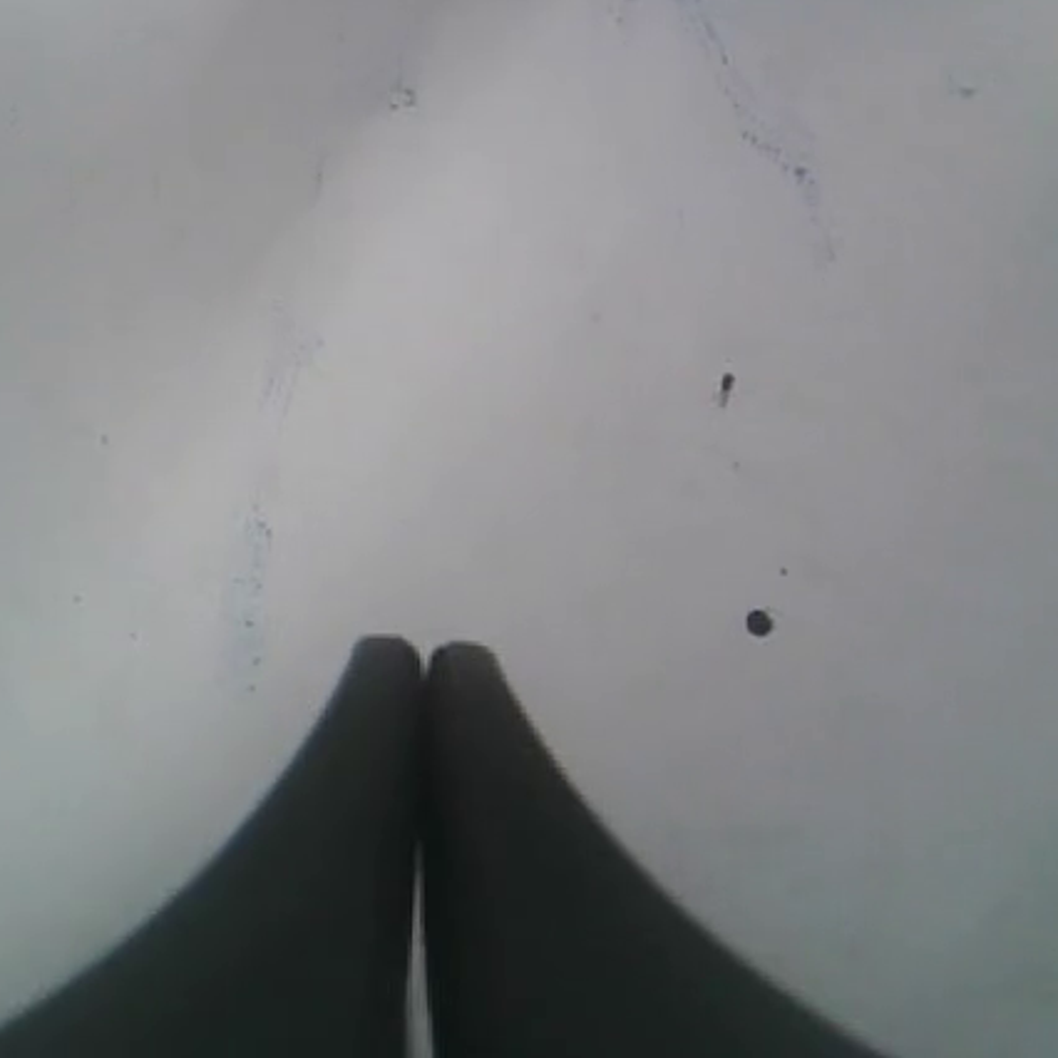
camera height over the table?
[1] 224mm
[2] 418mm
1
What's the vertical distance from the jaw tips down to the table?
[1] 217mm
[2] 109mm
2
